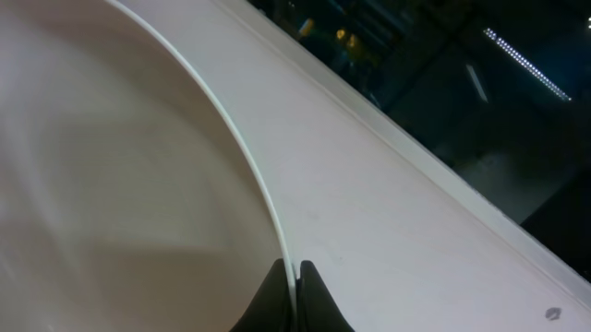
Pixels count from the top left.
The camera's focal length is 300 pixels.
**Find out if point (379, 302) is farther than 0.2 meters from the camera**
yes

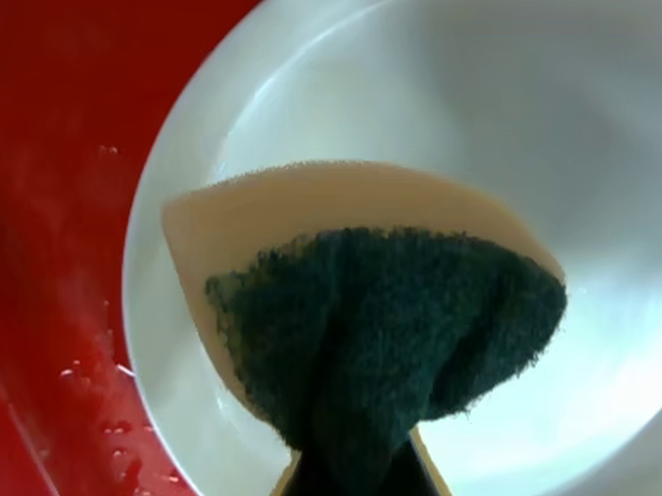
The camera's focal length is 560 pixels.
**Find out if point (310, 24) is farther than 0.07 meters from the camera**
yes

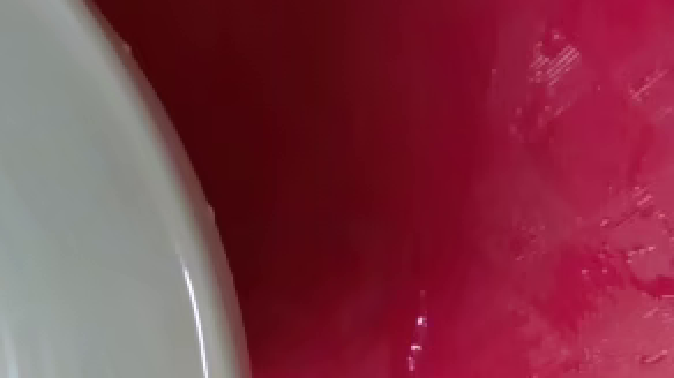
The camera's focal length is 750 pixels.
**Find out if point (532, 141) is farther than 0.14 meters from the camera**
no

